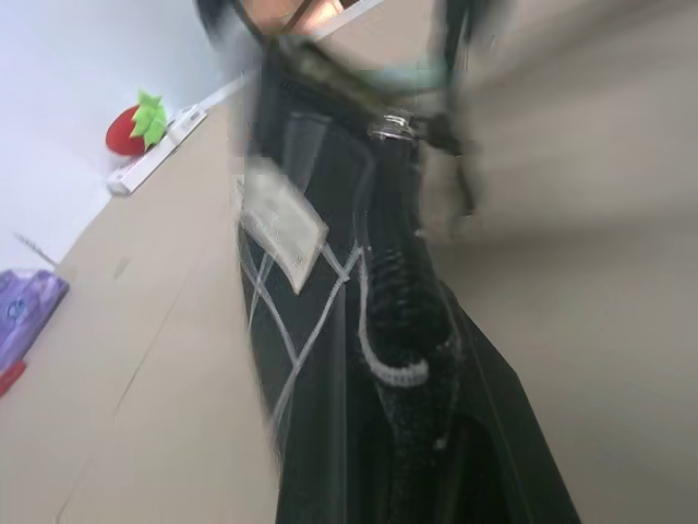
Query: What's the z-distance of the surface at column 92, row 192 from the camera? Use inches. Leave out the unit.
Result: 26.8
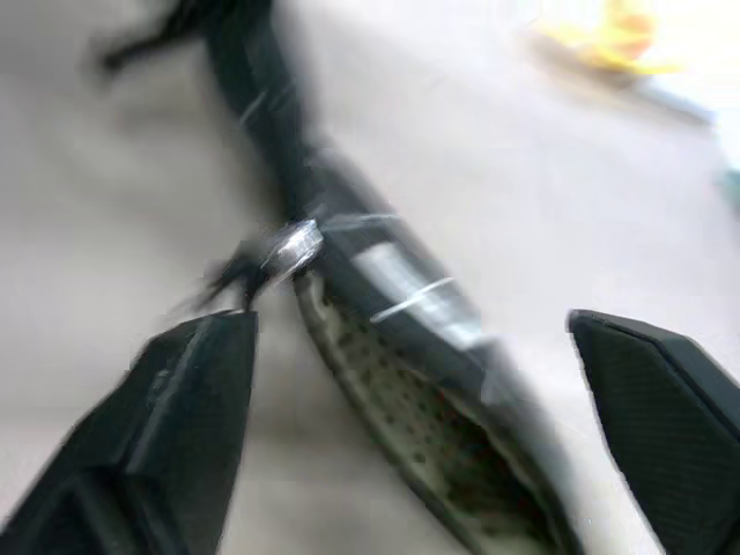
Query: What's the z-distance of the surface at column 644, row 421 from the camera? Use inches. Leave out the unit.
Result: 3.0
